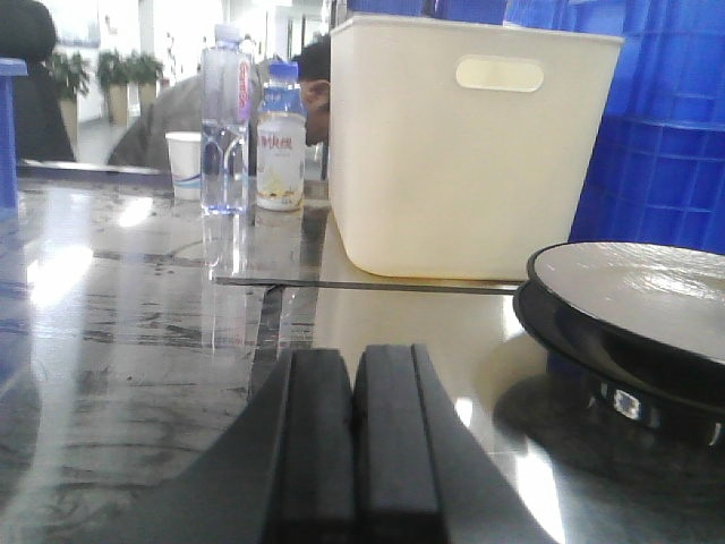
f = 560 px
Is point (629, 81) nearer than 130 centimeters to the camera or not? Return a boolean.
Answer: True
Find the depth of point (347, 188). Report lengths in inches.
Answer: ~22.3 inches.
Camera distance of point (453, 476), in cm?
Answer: ~7.4 centimeters.
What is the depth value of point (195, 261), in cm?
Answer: ~55.2 centimeters.
